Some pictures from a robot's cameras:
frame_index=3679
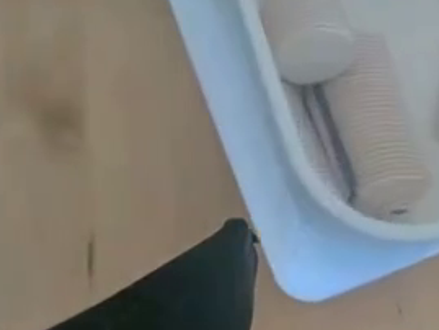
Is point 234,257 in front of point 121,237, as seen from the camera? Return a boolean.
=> True
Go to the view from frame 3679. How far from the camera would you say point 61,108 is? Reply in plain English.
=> It's 13.7 inches away.
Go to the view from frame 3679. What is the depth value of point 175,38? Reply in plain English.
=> The depth is 14.5 inches.
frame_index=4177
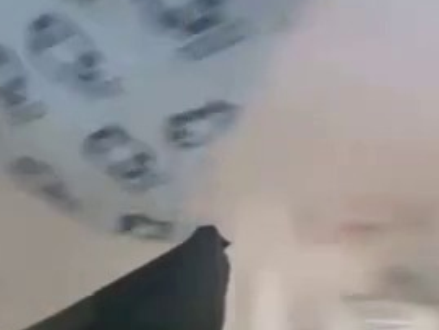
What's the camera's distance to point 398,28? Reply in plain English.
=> Somewhere near 11.4 inches.
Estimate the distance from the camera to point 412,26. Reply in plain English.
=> Somewhere near 11.3 inches.
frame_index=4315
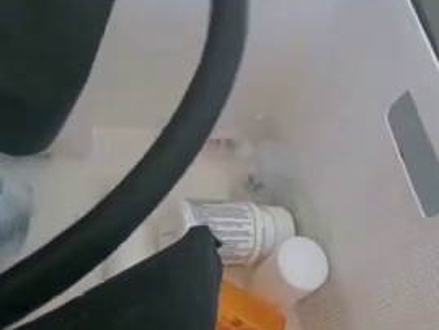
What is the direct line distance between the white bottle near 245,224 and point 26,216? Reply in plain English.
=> ~7.1 inches
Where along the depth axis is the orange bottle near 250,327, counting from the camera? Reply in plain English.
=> Around 14.8 inches.
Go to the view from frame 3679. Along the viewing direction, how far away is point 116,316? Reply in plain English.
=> Maybe 2.9 inches.
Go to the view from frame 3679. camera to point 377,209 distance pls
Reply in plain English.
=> That's 11.3 inches.
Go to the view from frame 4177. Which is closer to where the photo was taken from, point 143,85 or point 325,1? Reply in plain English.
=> Point 143,85 is the nearer one.
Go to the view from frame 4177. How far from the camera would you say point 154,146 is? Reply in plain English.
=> The camera is 7.4 inches from point 154,146.
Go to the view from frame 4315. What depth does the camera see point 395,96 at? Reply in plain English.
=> Roughly 12.8 inches from the viewpoint.
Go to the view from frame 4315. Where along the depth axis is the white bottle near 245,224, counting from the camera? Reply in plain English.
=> Looks like 15.4 inches.
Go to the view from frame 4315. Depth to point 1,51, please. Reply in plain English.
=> The depth is 4.8 inches.
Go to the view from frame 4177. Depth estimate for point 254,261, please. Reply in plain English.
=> 14.5 inches from the camera.
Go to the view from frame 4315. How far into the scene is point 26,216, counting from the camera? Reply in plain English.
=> 9.5 inches or so.
